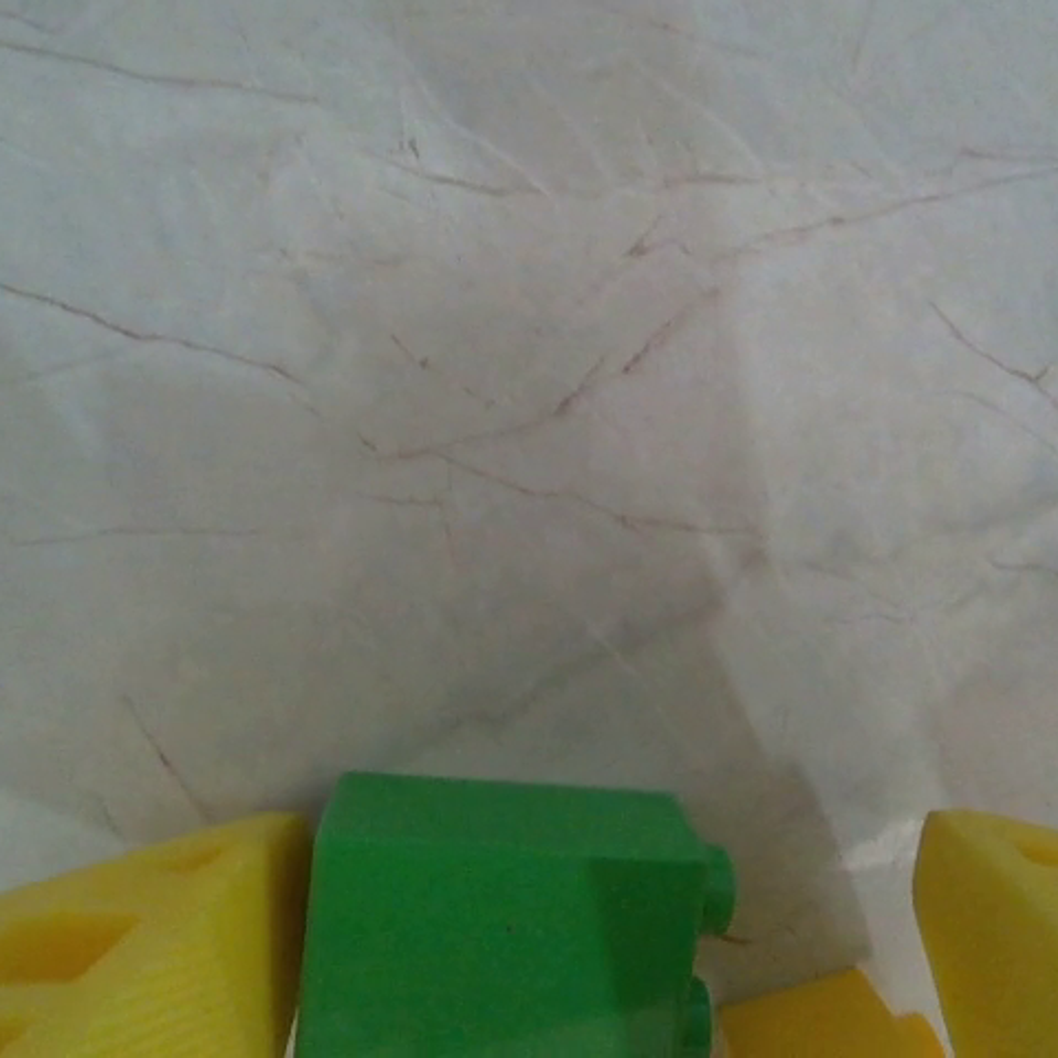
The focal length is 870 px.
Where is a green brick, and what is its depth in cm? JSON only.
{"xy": [501, 913], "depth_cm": 8.2}
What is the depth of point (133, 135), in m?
0.082
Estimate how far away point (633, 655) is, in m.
0.098
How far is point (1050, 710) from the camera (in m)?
0.108
